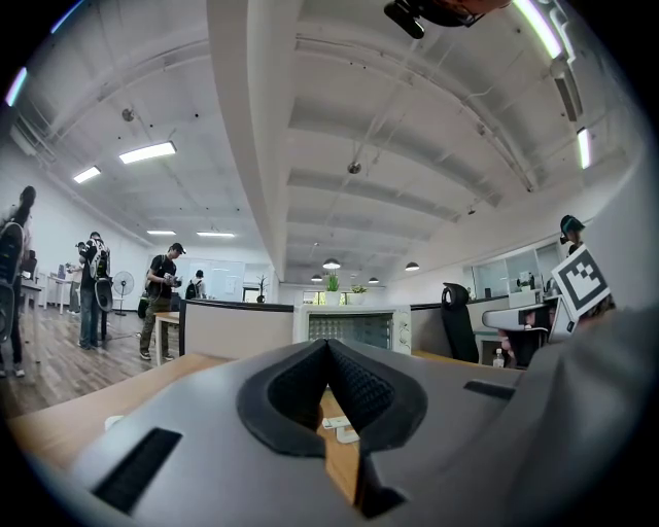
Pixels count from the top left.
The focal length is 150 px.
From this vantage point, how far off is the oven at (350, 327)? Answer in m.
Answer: 0.700 meters
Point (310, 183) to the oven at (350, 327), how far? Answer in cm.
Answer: 325.2 centimeters
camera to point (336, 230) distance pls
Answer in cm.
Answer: 484.9 centimeters
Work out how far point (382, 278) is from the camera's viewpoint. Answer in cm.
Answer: 692.2 centimeters
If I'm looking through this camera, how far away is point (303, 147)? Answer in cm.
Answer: 237.1 centimeters
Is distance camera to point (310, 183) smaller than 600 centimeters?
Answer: Yep
